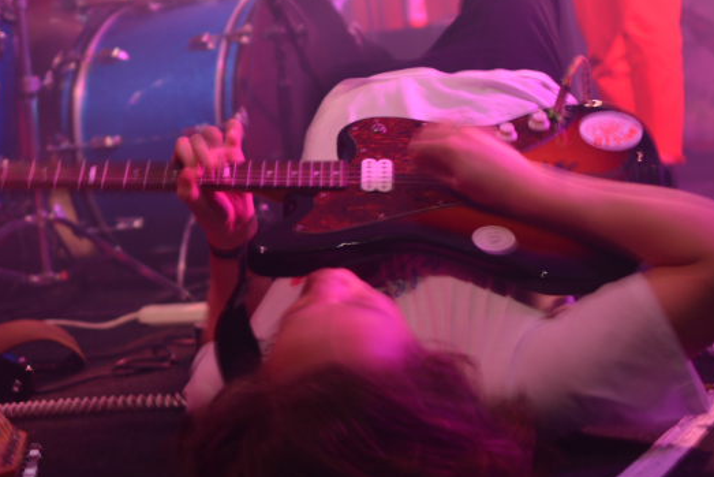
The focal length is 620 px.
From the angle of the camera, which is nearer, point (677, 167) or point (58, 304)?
point (58, 304)

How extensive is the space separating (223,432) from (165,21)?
2055 mm

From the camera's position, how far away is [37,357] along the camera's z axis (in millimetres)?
1610

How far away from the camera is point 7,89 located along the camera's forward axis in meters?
2.31

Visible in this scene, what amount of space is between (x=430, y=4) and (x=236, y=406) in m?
4.28

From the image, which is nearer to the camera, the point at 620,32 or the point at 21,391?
the point at 21,391

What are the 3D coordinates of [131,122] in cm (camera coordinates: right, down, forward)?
(-83, -43, 225)

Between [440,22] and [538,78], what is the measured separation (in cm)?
245

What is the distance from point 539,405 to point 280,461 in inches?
14.1

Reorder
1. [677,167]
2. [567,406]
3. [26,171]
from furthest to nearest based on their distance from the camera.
[677,167], [26,171], [567,406]

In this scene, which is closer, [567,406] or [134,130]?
[567,406]

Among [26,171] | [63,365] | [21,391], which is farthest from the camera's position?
[63,365]

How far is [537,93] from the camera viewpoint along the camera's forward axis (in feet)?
4.11

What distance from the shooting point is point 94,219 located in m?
2.44

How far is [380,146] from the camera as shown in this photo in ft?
3.38

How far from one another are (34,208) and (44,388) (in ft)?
4.15

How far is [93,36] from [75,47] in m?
0.08

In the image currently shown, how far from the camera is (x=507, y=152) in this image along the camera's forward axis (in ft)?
3.00

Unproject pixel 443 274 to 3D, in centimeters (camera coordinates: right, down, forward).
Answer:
(13, 5, 96)

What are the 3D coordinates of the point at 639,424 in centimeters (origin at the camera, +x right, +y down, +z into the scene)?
(42, 28, 96)

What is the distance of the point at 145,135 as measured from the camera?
2247 millimetres

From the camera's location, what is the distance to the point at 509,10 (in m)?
1.56

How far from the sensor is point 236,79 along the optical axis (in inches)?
88.5
